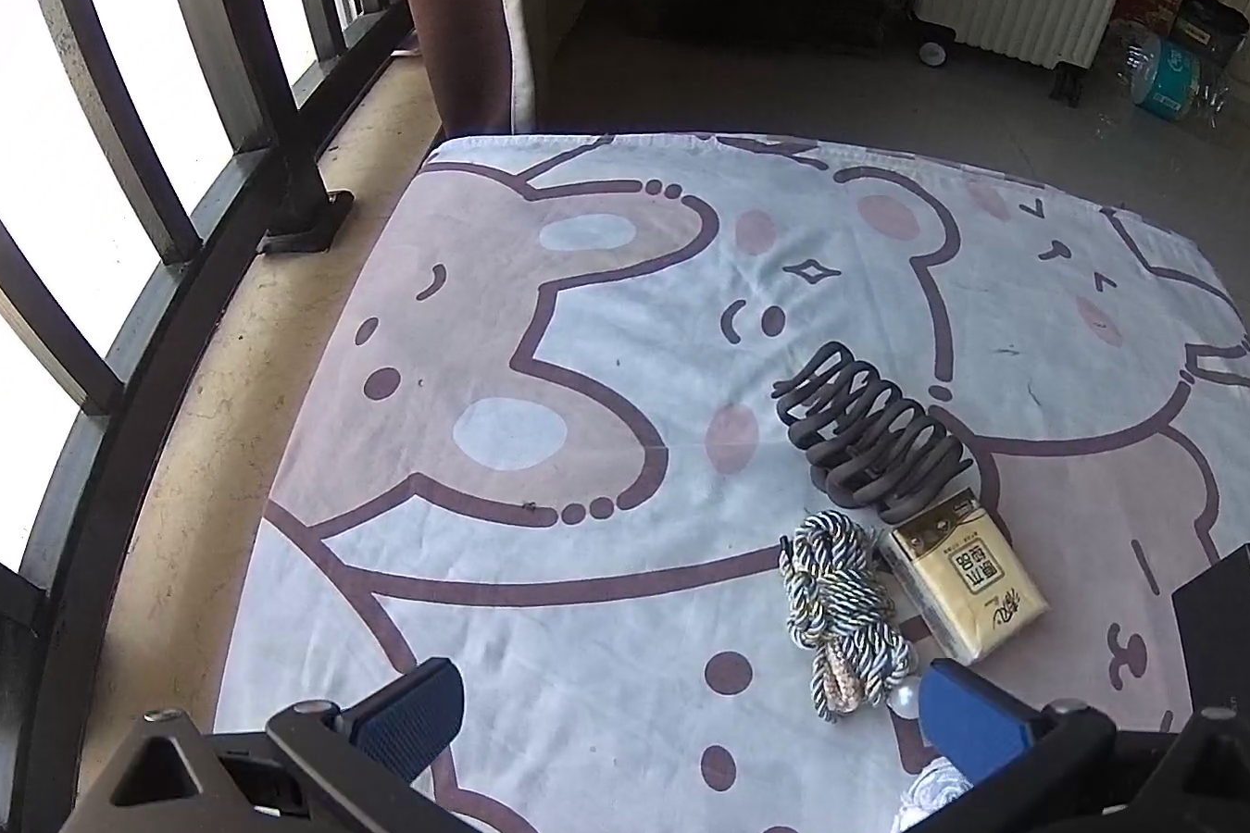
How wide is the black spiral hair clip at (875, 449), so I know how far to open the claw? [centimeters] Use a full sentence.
The physical width of the black spiral hair clip at (875, 449) comes out to 6.5 cm.
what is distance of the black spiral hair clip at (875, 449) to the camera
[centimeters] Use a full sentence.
From the viewpoint of this photo, the black spiral hair clip at (875, 449) is 31.7 cm away.
